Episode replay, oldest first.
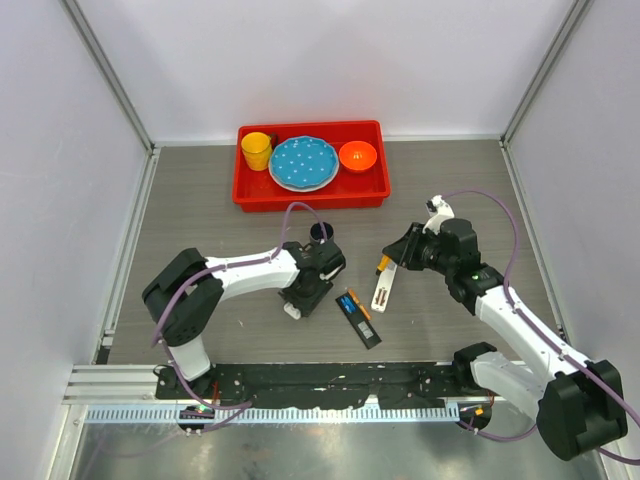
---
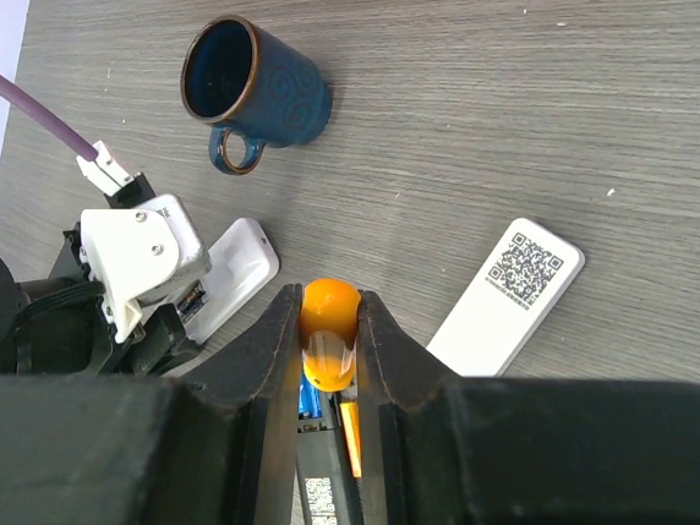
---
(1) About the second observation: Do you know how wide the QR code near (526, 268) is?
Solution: The width across the QR code near (526, 268) works out to 25 millimeters.
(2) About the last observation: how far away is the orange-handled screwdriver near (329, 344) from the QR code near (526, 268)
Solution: Measured in 3D, the distance from the QR code near (526, 268) to the orange-handled screwdriver near (329, 344) is 131 millimeters.
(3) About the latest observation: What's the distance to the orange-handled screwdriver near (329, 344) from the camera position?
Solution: Seen from the camera, the orange-handled screwdriver near (329, 344) lies at a depth of 128 millimeters.
